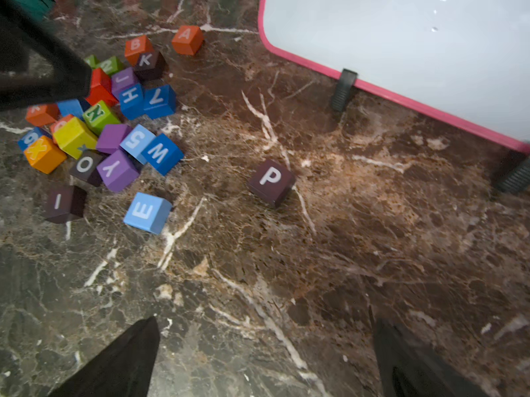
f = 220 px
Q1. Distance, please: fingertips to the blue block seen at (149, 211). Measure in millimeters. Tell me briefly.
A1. My estimate: 152 mm.

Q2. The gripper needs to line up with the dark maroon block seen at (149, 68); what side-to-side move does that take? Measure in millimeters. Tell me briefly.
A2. 141 mm left, roughly.

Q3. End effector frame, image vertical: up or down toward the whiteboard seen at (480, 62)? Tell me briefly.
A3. That's a move up.

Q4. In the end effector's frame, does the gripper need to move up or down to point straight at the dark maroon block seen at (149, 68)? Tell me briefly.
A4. It's up in the gripper's frame.

